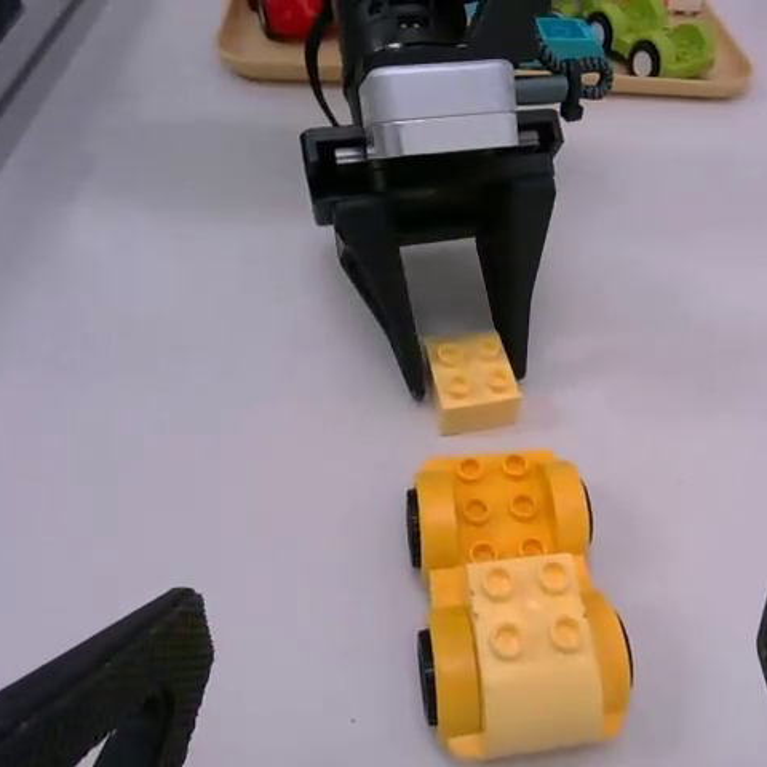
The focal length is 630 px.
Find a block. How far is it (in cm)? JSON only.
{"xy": [478, 395], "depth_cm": 24.6}
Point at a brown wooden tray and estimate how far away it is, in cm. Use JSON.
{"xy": [254, 56], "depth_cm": 42.1}
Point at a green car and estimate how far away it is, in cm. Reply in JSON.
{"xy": [633, 31], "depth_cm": 44.1}
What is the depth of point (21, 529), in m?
0.22
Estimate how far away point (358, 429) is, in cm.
25.3
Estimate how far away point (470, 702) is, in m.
0.17
